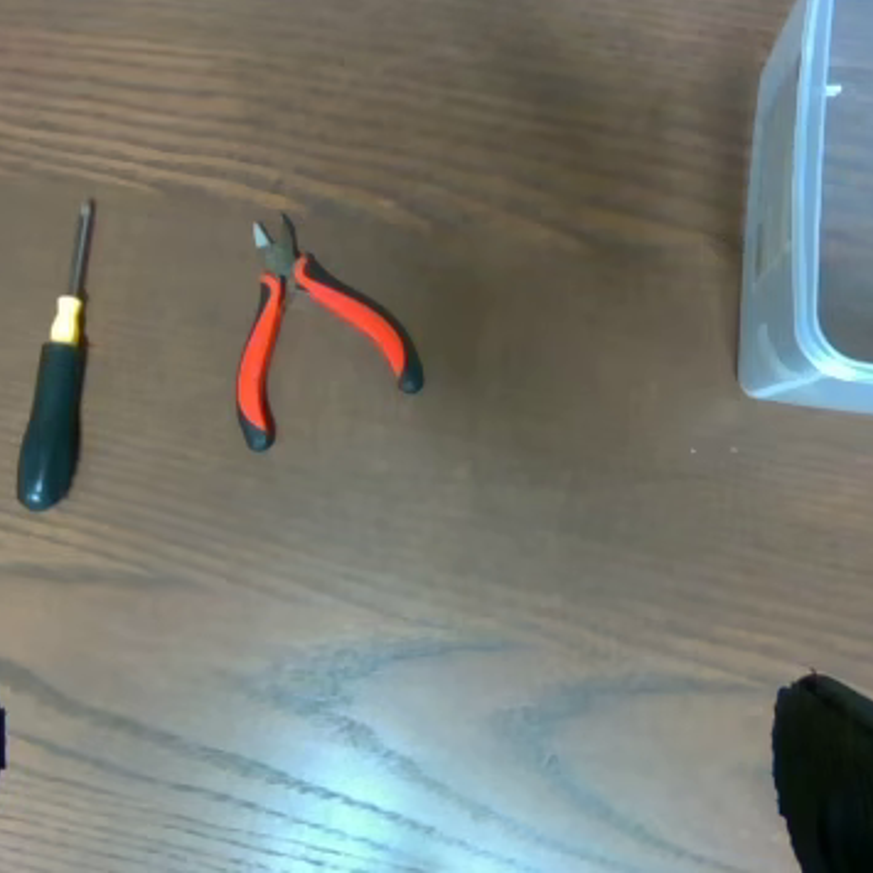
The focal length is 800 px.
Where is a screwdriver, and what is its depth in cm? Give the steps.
Location: (47, 458)
Endpoints: (41, 509), (85, 202)
Apparent span = √((85 - 41)² + (509 - 202)²) = 310 px
Actual span ≈ 15.1 cm
Depth = focal length · actual span / apparent span = 800 · 15.1 / 310 = 39.0 cm
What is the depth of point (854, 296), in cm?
35.3
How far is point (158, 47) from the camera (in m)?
0.403
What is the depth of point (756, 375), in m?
0.318
